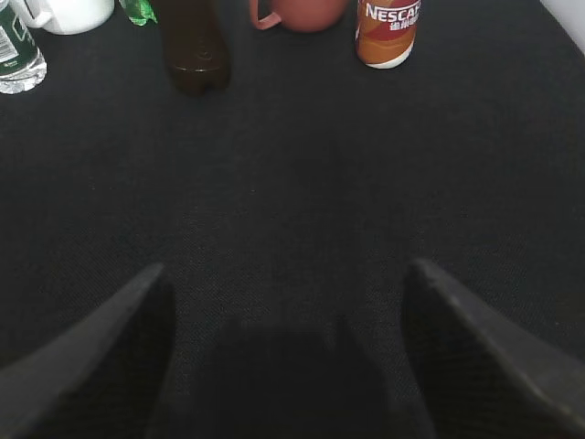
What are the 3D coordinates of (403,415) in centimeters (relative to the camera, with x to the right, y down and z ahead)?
(5.4, 10.6, 22.4)

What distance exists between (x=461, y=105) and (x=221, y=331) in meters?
0.24

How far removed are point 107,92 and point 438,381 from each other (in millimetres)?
369

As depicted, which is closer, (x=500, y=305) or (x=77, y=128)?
(x=500, y=305)

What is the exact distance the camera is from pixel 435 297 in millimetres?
96

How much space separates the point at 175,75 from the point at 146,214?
0.13 meters

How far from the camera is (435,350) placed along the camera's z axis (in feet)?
0.32

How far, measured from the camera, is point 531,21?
404 mm

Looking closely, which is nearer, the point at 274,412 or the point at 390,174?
the point at 274,412

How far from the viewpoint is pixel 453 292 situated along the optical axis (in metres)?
0.09

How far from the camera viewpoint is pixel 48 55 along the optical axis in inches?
16.57

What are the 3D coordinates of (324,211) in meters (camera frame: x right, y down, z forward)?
(0.020, 0.006, 0.298)

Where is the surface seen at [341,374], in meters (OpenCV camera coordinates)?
(0.025, 0.090, 0.237)

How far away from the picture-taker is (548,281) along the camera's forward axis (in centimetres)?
26.1

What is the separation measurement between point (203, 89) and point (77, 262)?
0.561 feet

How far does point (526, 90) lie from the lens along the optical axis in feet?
1.16

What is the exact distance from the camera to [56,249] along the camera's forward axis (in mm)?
295

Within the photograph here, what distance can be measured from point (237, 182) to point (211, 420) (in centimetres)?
15.3

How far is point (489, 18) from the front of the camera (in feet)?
1.35

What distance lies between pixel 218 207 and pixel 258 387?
12.2 cm
